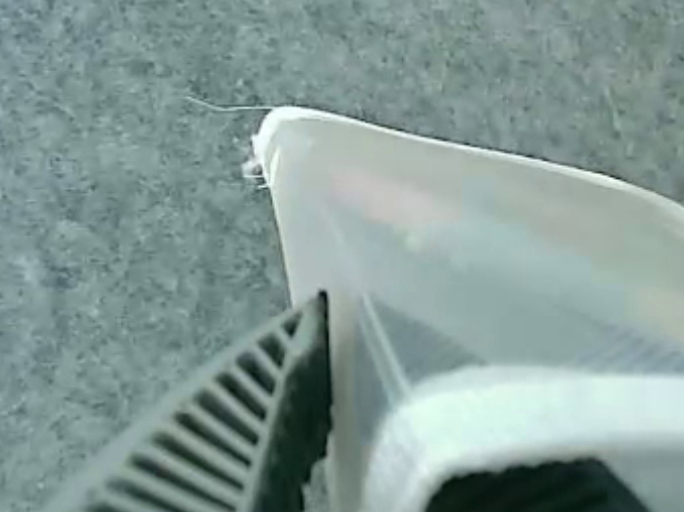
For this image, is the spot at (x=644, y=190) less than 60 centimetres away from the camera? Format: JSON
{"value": true}
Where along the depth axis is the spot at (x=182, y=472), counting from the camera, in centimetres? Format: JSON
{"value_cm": 9.8}
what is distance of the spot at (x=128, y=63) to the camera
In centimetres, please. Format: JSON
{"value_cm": 26.2}
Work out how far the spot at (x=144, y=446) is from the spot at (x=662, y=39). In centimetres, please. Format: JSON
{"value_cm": 23.1}
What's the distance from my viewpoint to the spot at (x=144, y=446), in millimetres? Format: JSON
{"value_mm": 103}
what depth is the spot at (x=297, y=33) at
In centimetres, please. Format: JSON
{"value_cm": 26.7}
